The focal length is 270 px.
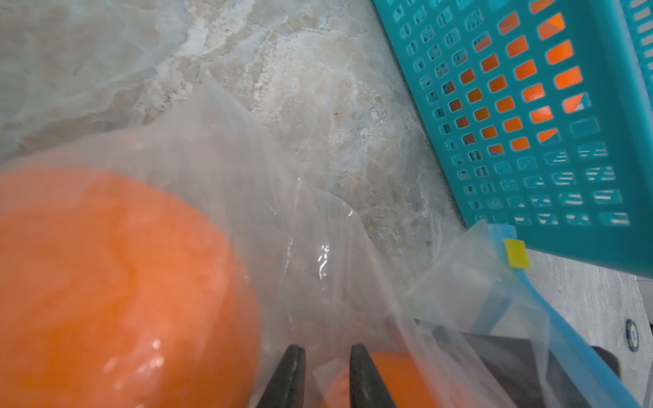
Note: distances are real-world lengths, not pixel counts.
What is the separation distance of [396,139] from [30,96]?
172 mm

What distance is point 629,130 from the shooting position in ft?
0.337

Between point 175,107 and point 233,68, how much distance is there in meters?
0.033

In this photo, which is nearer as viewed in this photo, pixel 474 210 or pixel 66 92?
pixel 66 92

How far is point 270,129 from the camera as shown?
0.442 feet

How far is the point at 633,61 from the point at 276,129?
145mm

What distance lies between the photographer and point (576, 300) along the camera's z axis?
29.2 cm

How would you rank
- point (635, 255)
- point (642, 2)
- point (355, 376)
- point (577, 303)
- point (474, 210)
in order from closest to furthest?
point (355, 376) → point (635, 255) → point (474, 210) → point (642, 2) → point (577, 303)

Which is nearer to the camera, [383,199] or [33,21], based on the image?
[33,21]

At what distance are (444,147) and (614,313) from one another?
0.379 meters

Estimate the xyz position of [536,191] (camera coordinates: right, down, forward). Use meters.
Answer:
(0.114, -0.007, 0.144)

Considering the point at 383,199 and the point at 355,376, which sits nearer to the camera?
the point at 355,376

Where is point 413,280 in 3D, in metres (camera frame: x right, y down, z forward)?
(0.055, 0.045, 0.170)

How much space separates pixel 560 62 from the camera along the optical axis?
11.1 centimetres

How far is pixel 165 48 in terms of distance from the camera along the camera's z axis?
0.115 m

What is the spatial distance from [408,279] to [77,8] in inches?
7.76

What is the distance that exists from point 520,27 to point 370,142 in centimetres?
8.6

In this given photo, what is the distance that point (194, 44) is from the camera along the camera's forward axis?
0.121 metres

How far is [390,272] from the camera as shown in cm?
16.2

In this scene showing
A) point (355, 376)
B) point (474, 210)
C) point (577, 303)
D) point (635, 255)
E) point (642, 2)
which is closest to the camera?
point (355, 376)

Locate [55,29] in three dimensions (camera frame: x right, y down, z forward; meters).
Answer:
(-0.099, -0.060, 0.097)

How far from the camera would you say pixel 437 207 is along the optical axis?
0.623ft

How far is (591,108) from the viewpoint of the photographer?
0.359 feet
